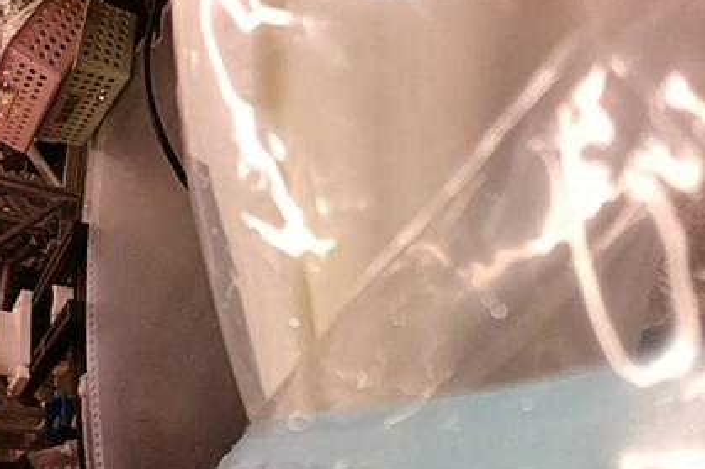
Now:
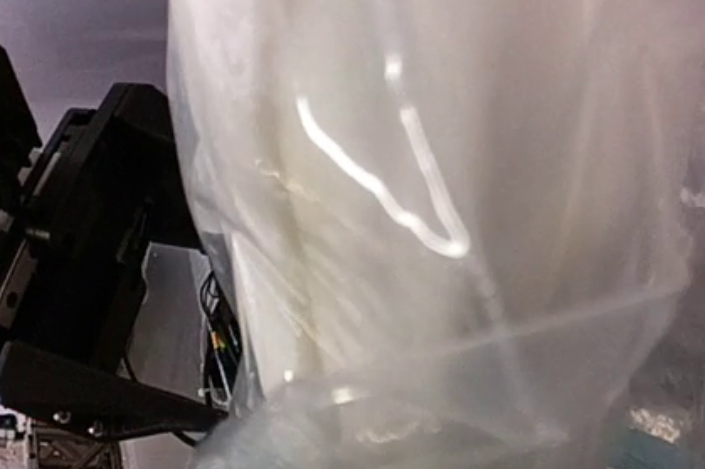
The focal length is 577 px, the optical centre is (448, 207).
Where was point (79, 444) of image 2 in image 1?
[31, 203]
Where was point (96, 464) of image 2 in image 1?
[43, 226]
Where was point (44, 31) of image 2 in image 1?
out of view
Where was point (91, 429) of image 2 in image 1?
moved
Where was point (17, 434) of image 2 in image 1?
out of view
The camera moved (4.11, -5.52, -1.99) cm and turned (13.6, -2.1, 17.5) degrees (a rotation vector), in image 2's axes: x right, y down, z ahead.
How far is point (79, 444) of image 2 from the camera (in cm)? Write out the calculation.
In image 1: (31, 203)
Lens distortion: too large to triangulate
Depth by eye ~ 279.0 cm
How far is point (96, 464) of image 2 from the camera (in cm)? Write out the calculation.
In image 1: (43, 226)
Lens distortion: too large to triangulate
Depth by eye ~ 275.6 cm
